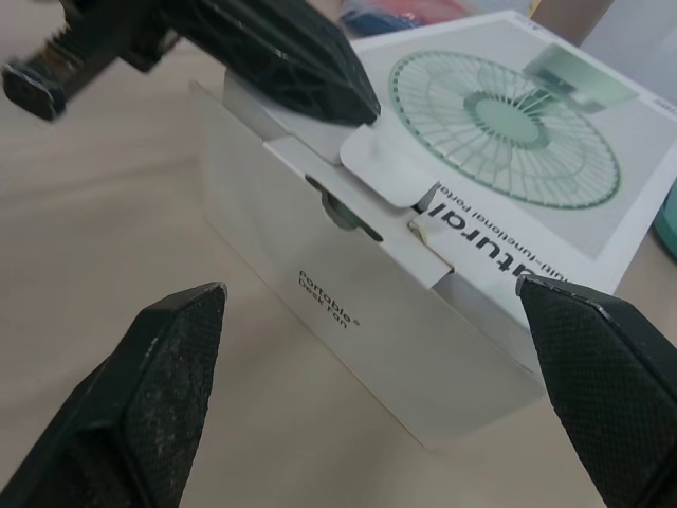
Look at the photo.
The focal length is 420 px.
pixel x=410, y=294 camera range - 13.5 centimeters
pixel x=163, y=374 camera range - 6.6 centimeters
pixel x=473, y=55 camera range - 21.6 centimeters
pixel x=368, y=203 camera range - 13.3 centimeters
pixel x=406, y=402 camera range - 16.6 centimeters
pixel x=268, y=204 camera range - 16.8 centimeters
pixel x=367, y=80 camera depth - 15.1 centimeters
